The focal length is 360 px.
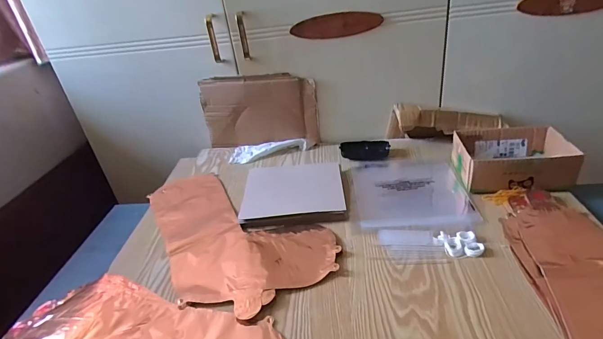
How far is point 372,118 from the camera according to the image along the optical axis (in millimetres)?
880

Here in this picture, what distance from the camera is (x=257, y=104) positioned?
0.88m

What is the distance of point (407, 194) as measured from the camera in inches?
26.82

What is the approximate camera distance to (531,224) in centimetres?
57.4

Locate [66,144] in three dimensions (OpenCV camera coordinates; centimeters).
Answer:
(-77.4, -8.1, 118.6)

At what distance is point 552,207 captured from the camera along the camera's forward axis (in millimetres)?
595

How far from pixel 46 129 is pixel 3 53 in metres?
0.24

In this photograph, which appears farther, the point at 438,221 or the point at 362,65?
the point at 362,65

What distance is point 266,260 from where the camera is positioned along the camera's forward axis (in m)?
0.57

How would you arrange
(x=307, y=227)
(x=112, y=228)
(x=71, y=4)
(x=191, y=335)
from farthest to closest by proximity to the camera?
(x=71, y=4)
(x=112, y=228)
(x=307, y=227)
(x=191, y=335)

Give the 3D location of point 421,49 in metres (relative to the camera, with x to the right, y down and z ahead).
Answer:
(0.266, -0.267, 0.799)

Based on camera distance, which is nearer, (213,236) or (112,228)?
(213,236)

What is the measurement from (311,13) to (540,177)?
0.55 m

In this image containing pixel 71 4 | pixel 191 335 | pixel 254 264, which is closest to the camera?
pixel 191 335

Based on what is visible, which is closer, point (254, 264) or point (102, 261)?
point (254, 264)

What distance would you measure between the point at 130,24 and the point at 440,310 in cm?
119.0

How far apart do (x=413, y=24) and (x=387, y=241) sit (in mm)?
479

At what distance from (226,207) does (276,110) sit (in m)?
0.29

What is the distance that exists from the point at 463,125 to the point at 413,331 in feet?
1.75

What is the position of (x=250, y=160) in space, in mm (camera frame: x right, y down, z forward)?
(-123, -22, 873)

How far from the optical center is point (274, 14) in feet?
2.55

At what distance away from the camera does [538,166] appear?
24.68 inches

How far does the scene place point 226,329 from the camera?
479 millimetres
